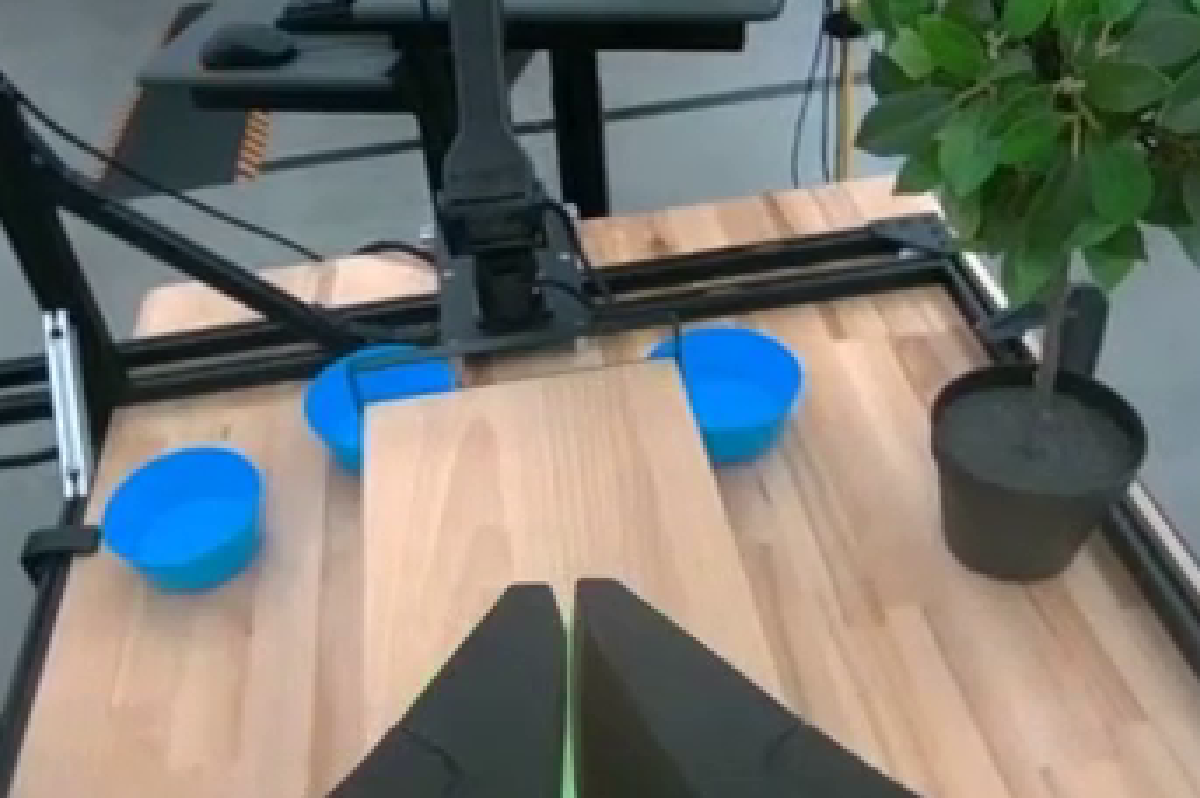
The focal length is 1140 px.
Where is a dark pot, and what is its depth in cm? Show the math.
Pixel: (1033, 467)
Edge pixels: (1039, 404), (1039, 579)
Apparent size = 579 - 404 = 175 px
Physical size: about 10.9 cm
Distance from the camera = focal length * physical size / apparent size = 1140 * 10.9 / 175 = 71.0 cm
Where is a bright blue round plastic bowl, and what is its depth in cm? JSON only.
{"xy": [183, 502], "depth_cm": 87.5}
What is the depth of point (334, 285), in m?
1.086
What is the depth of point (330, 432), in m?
0.879
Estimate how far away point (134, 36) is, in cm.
374.2
